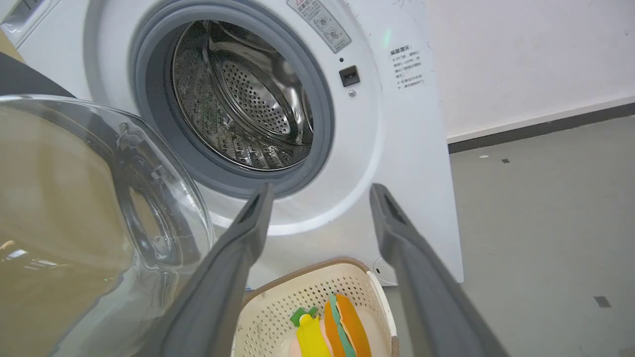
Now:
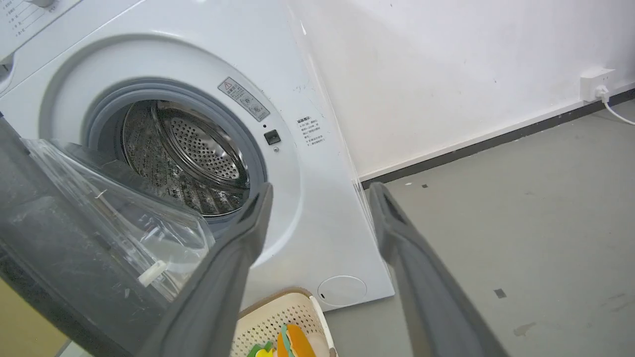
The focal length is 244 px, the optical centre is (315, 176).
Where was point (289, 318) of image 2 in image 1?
[338, 288]
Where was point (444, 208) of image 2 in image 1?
[531, 190]
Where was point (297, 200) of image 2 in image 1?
[367, 161]
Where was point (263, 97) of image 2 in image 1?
[346, 16]
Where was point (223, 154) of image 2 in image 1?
[275, 106]
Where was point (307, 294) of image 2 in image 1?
[362, 267]
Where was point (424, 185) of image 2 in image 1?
[506, 160]
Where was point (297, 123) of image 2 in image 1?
[390, 55]
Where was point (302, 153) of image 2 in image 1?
[388, 99]
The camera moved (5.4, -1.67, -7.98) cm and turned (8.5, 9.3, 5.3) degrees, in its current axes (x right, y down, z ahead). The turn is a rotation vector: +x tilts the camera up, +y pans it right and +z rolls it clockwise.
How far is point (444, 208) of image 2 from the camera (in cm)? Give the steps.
In image 1: (531, 190)
Lens distortion: too large to triangulate
Depth by eye ≈ 77.7 cm
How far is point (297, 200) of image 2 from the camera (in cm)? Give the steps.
In image 1: (367, 161)
Lens distortion: small
Corrected for the turn = (367, 161) rotated by (-8.5, -9.3, -5.3) degrees = (327, 194)
Shift in x = 327 - 297 = 30 px
Pixels from centre = 327 - 315 = 12 px
Depth = (focal length × move right - pixels from centre × move ahead) / shift = (244 × 5.4 - 12 × (-7.98)) / 30 = (1317.6 - (-95.76)) / 30 = 1413.36 / 30 = 47.1 cm
